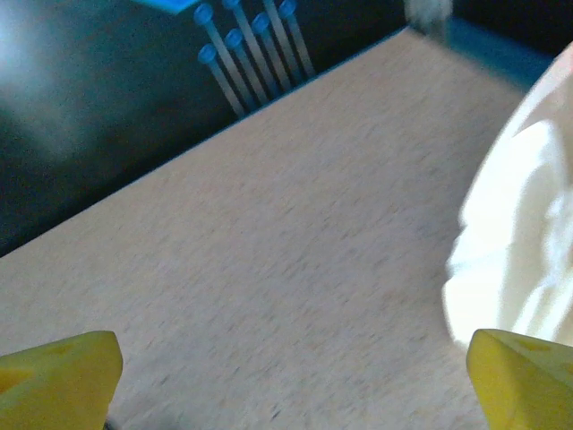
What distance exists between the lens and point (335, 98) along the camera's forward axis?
0.423 metres

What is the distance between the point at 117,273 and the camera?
378mm

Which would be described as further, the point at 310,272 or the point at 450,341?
the point at 310,272

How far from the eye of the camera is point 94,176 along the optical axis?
475 mm

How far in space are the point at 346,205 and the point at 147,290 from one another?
0.212 metres

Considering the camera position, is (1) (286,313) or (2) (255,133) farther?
(2) (255,133)

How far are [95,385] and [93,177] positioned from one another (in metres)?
0.461

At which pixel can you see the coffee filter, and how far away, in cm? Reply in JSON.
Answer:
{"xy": [525, 219], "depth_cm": 15.2}

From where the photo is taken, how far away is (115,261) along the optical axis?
0.392 metres

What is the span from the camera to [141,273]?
1.198 ft

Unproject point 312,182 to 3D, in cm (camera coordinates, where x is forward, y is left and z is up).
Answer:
(35.3, -2.4, 3.6)

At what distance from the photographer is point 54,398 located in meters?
0.070

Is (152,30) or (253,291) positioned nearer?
(253,291)

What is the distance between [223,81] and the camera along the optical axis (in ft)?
1.477

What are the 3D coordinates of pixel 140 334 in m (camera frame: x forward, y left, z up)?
(0.319, 0.135, -0.106)

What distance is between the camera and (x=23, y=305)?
40.5 cm

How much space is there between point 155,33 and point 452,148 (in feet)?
1.111

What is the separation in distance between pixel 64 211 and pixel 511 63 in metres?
0.585
